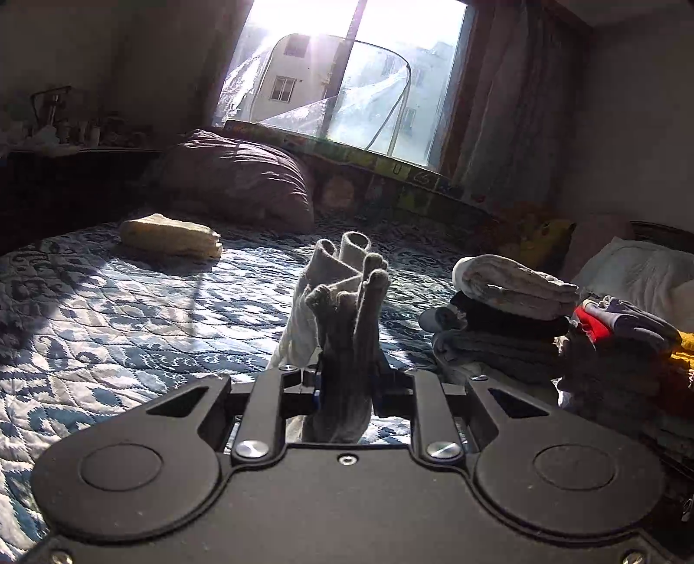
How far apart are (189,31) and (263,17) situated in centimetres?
44.5

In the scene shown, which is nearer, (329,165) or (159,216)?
(159,216)

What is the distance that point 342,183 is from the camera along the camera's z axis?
1.684 m

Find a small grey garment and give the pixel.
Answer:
(342, 321)

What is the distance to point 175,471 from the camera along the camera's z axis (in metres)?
0.048

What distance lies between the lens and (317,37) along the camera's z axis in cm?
143.9

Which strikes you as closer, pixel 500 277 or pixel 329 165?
pixel 500 277

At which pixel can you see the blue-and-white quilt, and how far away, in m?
(129,330), 0.385 m

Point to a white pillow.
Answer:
[642,269]

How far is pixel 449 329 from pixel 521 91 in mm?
1757

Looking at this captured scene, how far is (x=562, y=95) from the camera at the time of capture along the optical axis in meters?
1.471

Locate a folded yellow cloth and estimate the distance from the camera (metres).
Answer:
(171,239), 0.681 metres

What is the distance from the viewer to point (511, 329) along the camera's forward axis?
478 millimetres

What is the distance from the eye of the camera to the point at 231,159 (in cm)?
108.8

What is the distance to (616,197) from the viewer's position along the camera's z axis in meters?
1.196

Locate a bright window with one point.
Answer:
(347, 74)

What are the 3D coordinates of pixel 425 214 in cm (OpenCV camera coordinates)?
(43.4, -36.7, 176.9)

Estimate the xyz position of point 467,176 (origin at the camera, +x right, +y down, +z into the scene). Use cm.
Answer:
(66.6, -57.4, 165.8)

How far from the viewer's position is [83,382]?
0.257 metres

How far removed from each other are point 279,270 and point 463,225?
52.54 inches

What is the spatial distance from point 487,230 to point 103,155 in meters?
2.047

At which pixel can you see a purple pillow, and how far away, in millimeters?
(234, 178), 1077 millimeters

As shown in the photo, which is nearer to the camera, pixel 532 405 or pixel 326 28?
pixel 532 405
